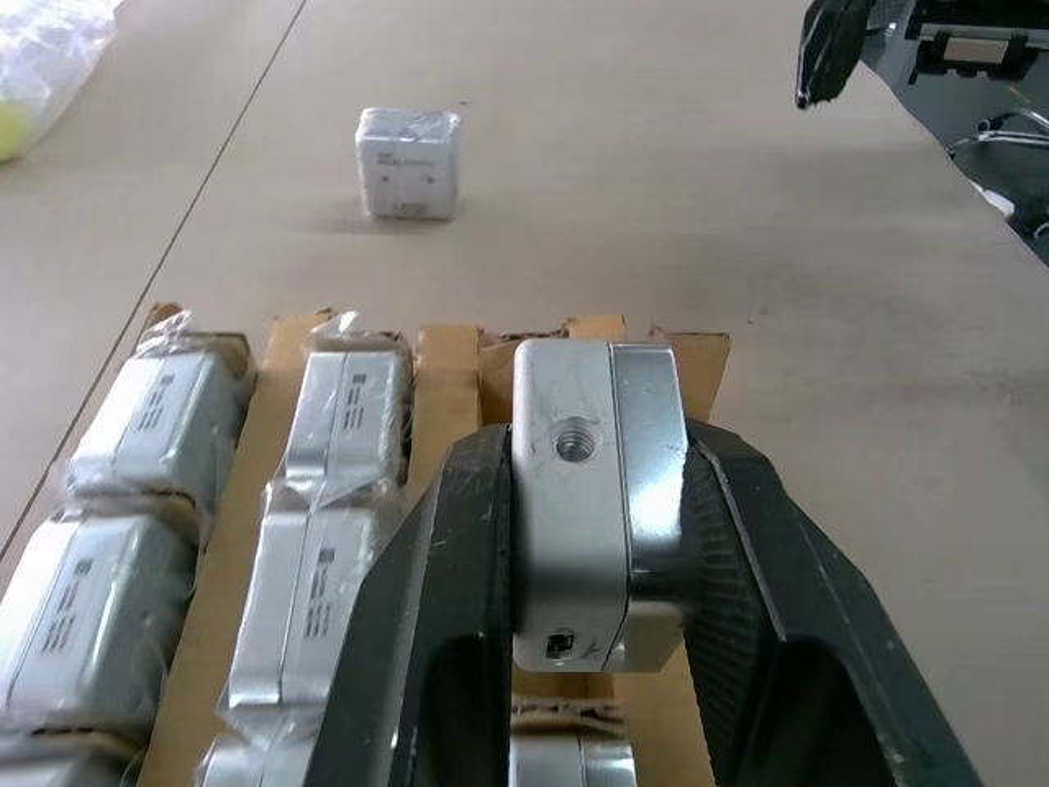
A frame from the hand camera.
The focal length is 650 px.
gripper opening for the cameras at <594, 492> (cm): 2.0
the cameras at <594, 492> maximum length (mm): 44
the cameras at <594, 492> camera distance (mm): 75
